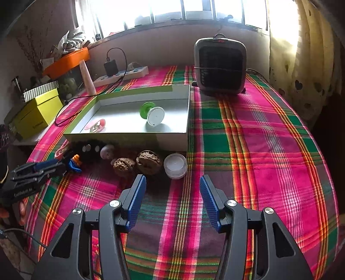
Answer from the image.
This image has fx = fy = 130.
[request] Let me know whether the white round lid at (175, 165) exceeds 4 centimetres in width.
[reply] nope
